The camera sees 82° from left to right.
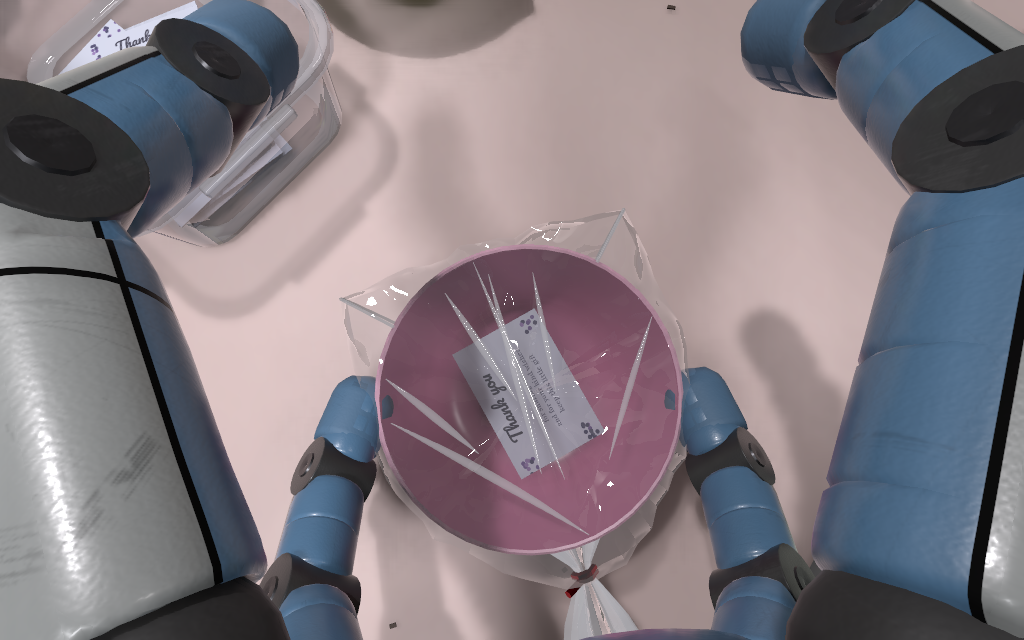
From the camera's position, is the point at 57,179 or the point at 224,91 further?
the point at 224,91

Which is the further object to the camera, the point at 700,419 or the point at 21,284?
the point at 700,419

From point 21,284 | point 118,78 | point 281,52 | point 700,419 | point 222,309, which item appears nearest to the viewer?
point 21,284

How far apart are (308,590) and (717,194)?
18.2 centimetres

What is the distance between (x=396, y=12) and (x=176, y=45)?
0.176 metres

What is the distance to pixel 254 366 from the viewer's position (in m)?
0.208

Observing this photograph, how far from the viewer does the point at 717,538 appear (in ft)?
0.448

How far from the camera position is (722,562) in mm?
133

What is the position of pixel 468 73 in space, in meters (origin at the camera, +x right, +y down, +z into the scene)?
(-0.017, -0.096, 0.227)

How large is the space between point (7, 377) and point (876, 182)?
24.7 centimetres

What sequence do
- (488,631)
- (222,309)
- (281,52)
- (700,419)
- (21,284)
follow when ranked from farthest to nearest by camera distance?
(222,309) → (488,631) → (700,419) → (281,52) → (21,284)

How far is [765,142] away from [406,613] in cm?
20.9

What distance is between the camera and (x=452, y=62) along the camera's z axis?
229 mm

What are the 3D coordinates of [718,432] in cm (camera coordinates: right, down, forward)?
(5.4, 2.9, 15.2)

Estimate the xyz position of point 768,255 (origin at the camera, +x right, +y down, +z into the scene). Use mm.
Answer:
(92, -23, 211)

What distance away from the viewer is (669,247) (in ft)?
0.694

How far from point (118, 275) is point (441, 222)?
6.56 inches

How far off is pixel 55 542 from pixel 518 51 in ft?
0.739

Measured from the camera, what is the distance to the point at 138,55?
0.243 feet

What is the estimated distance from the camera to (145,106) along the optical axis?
0.068 metres

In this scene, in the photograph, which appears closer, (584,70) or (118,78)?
(118,78)

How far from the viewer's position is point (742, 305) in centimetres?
20.7

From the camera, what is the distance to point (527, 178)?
21.8 cm
